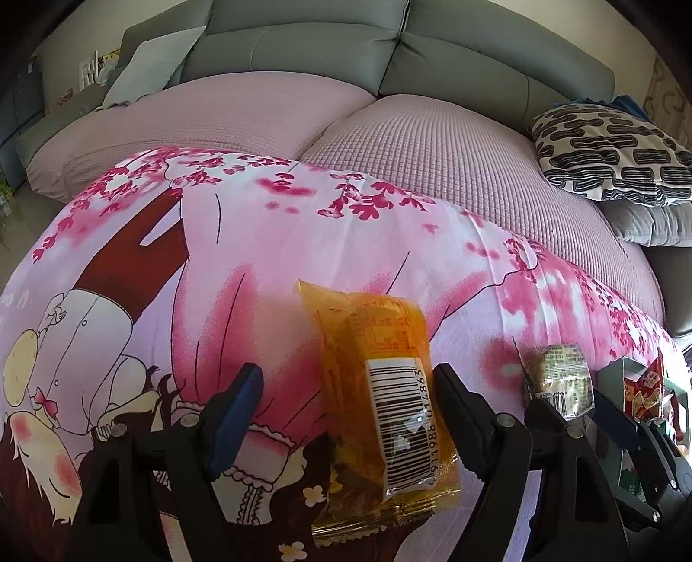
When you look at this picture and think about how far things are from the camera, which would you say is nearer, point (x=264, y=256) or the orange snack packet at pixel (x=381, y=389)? Going with the orange snack packet at pixel (x=381, y=389).
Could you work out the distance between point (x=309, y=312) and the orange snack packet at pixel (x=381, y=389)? Roughly 6.2 centimeters in a straight line.
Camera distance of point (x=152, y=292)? Approximately 12.2 centimeters.
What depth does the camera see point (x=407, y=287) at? The depth is 15.7 centimeters.
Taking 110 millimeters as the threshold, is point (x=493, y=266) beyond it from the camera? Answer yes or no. Yes.
